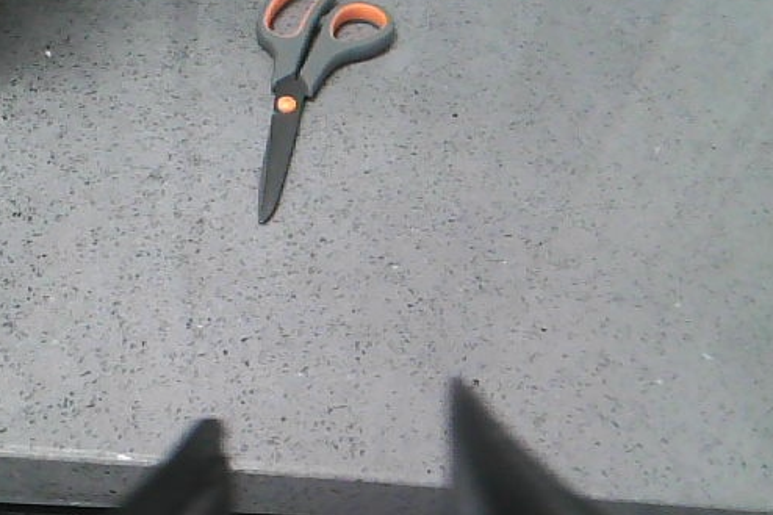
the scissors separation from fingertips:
14.0 in
